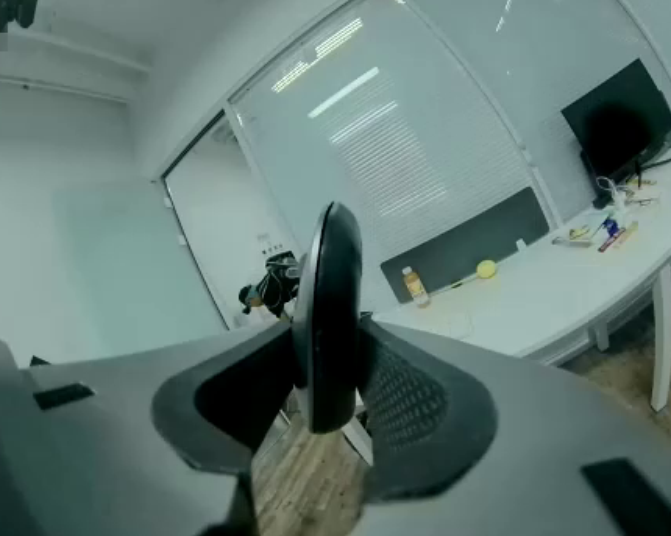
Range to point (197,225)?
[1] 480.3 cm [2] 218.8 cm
2
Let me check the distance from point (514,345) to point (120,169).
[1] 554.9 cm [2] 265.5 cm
2
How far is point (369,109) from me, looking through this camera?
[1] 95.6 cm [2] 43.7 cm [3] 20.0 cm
1
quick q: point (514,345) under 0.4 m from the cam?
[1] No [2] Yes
1
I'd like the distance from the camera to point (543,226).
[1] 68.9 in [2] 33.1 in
2
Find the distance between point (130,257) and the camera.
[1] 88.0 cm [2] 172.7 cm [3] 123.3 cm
3
